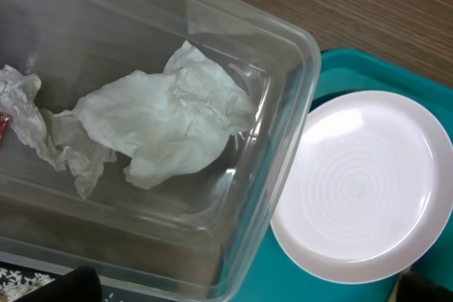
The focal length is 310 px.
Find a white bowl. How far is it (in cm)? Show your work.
Pixel: (362, 212)
Edges: (338, 282), (403, 97)
Size in pixels = √((403 - 338)² + (282 - 97)²) = 196 px
True size ≈ 18.6 cm
Distance = focal length × true size / size in pixels = 310 × 18.6 / 196 = 29.4 cm
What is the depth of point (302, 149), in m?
0.291
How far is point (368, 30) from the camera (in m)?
0.283
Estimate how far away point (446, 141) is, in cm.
29.1
